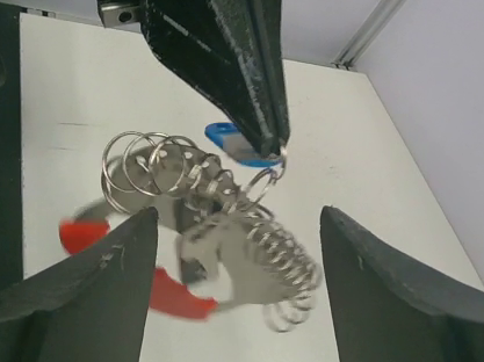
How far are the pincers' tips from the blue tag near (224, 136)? About 6.5 cm.
